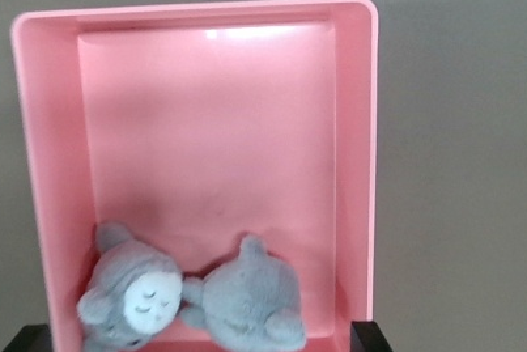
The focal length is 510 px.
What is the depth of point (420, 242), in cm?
45.7
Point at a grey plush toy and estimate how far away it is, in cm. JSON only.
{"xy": [247, 302], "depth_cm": 40.8}
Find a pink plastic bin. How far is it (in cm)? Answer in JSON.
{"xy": [200, 124], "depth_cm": 43.9}
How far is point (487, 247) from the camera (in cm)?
45.6
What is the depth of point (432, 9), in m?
0.41
